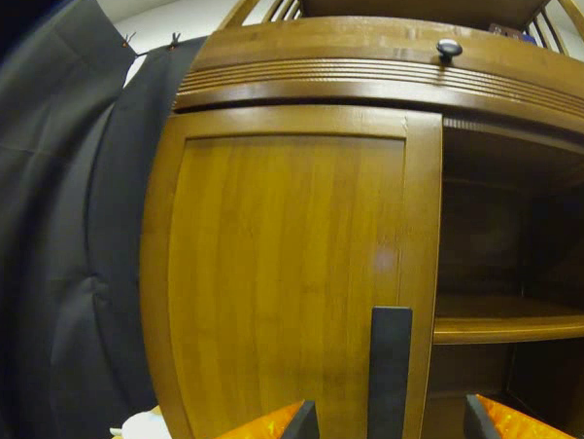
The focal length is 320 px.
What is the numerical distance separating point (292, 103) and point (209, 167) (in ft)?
0.323

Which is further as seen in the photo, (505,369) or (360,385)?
(505,369)

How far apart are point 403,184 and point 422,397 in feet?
0.693

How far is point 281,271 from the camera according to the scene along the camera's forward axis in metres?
0.257

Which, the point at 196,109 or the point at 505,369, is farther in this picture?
the point at 505,369

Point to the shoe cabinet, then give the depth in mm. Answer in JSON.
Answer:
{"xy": [393, 228], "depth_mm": 240}

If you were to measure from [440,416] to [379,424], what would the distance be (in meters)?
0.375

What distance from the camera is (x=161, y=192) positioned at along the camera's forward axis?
28.8cm

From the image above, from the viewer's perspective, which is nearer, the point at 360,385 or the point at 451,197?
the point at 360,385

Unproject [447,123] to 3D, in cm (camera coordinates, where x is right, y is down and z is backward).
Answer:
(13.2, -10.4, -24.5)

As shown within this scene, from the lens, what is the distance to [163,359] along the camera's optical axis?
0.893 ft

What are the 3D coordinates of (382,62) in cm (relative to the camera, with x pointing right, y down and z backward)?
(7.1, -17.3, -25.6)

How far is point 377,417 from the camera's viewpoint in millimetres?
197

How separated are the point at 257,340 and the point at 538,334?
261mm

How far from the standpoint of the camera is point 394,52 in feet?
0.840

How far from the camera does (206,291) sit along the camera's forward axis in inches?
10.59

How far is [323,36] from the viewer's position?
0.912 feet

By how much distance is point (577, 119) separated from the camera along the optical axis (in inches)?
7.91
